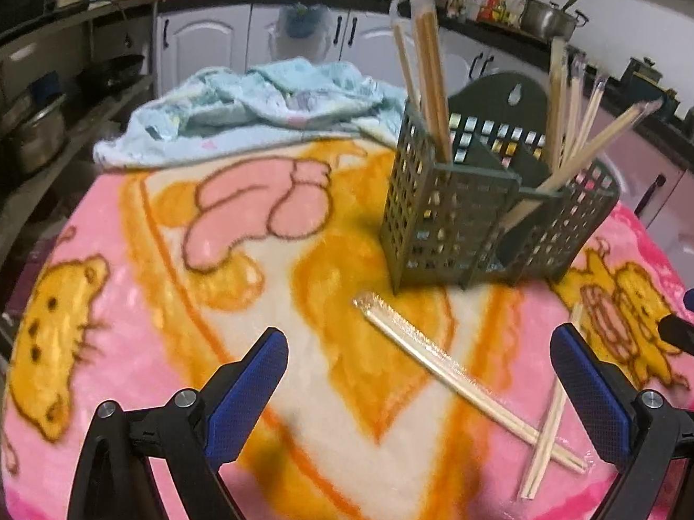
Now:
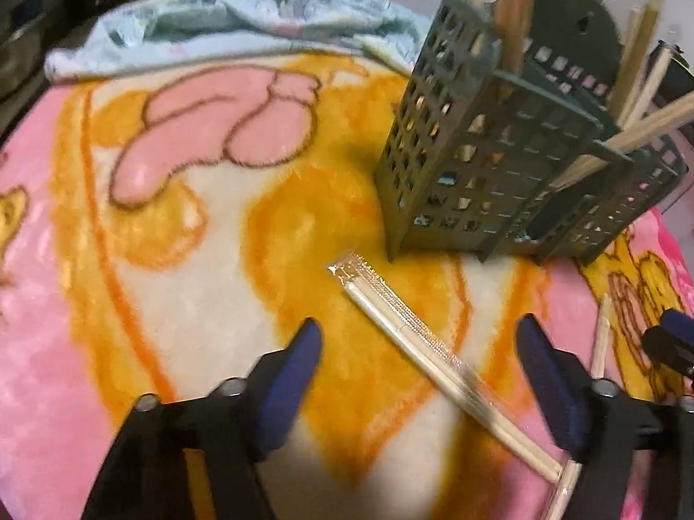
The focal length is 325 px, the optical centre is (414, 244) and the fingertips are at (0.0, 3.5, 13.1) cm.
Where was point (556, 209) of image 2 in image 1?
[513, 242]
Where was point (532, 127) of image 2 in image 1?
[471, 192]
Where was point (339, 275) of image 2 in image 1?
[360, 306]
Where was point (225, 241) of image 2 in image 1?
[279, 290]
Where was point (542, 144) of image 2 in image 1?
[483, 200]
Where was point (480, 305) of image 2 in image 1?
[463, 319]
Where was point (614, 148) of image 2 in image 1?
[544, 190]
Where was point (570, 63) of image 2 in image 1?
[511, 127]
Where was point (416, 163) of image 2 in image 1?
[402, 226]
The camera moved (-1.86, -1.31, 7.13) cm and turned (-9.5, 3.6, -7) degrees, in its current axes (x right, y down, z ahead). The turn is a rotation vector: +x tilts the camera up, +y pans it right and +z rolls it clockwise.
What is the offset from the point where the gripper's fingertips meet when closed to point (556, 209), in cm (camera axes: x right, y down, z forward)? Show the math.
Same point in image 1: (513, 242)
Lens distortion: too large to triangulate
Estimated depth ~ 18.1 cm
Right of the camera ~ 8.5 cm
Down from the camera ~ -2.1 cm
From the fingertips = (right, down, depth) - fingertips = (8.5, -2.1, 18.1) - (0.0, 3.5, 13.1) = (8.5, -5.6, 5.0) cm
If I closed now, would that point be between the fingertips? no
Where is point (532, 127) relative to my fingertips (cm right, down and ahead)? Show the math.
Same point in image 1: (471, 192)
Lens distortion: too large to triangulate
Estimated depth ~ 11.5 cm
Right of the camera ~ 4.6 cm
Down from the camera ~ -4.6 cm
From the fingertips = (right, down, depth) - fingertips = (4.6, -4.6, 11.5) - (0.0, 3.5, 13.1) = (4.6, -8.1, -1.6) cm
If I closed now, would that point be between the fingertips? no
